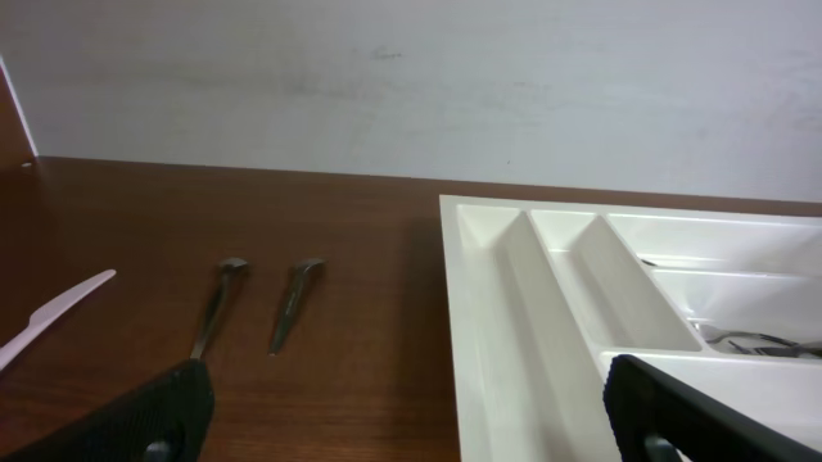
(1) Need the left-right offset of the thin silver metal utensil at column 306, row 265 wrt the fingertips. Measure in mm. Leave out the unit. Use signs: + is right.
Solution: -107
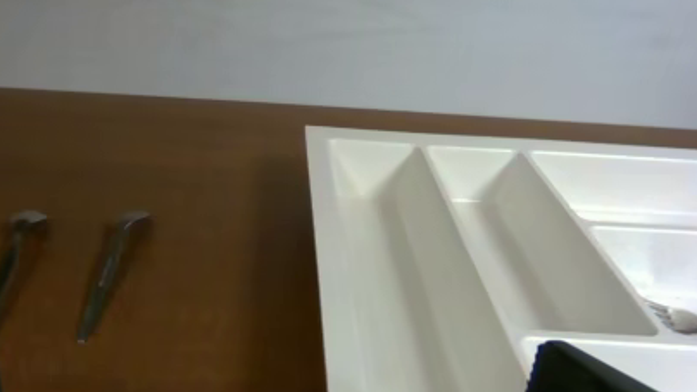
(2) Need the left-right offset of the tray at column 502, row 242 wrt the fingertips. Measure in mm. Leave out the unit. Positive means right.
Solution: +178
